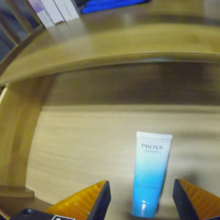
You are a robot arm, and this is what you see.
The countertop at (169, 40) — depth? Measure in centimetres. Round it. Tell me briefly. Estimated at 12cm.
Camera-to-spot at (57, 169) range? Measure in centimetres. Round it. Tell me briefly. About 23cm from the camera.
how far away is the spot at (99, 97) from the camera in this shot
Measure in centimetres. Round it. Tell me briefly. Its depth is about 27cm.
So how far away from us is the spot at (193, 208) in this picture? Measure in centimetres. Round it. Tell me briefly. Somewhere near 7cm.
